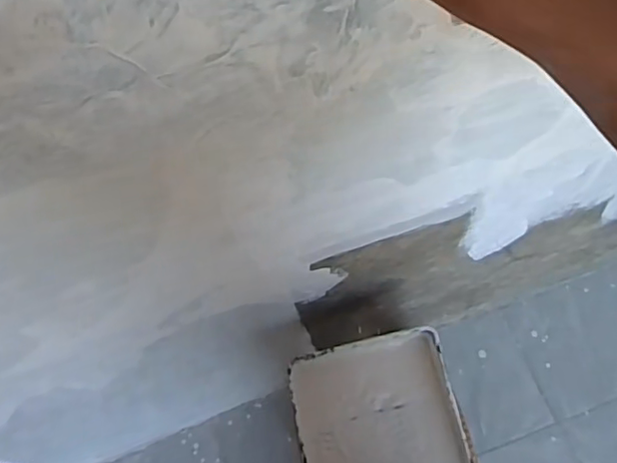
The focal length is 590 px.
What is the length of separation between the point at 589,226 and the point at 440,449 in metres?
0.588

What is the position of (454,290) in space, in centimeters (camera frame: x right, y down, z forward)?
(32.5, 12.5, 129.8)

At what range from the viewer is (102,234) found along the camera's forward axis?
0.685 meters

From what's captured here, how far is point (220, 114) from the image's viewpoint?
0.560m

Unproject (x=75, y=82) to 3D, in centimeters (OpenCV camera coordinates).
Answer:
(-18.6, -12.2, 47.3)

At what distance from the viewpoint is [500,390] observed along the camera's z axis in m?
1.481

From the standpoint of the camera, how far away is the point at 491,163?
2.757 ft

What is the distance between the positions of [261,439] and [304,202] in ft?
2.950

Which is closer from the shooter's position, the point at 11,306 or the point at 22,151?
the point at 22,151

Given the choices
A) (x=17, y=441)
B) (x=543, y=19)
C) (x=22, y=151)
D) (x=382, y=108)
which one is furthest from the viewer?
(x=17, y=441)

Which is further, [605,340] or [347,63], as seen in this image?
[605,340]

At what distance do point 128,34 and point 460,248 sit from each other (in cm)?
79.2

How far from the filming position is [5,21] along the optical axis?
0.406m

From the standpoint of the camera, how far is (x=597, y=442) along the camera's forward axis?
1.408 meters

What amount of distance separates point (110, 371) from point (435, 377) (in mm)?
575

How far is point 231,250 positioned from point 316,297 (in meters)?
0.291

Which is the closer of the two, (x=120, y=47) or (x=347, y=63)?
(x=120, y=47)

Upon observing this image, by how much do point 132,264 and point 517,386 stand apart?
1.085 meters

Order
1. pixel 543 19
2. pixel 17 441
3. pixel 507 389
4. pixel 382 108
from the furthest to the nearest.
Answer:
pixel 507 389 > pixel 17 441 > pixel 382 108 > pixel 543 19

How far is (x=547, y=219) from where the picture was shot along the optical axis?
109.8 centimetres

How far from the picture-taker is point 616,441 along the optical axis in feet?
4.604

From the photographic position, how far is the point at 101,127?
20.64 inches

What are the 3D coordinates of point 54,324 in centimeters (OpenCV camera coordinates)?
(-34.7, 12.2, 85.6)
